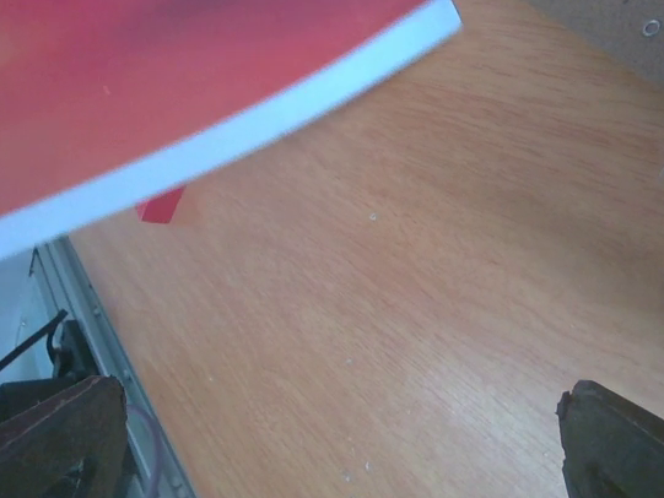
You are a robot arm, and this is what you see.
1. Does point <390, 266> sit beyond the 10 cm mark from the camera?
Yes
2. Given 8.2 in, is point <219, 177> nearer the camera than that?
No
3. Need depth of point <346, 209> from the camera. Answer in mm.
The depth is 208 mm.
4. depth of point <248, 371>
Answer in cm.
Estimated at 25.7 cm.
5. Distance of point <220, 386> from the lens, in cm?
27.7 cm or so.
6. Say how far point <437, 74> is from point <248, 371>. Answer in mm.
They're about 174 mm apart.
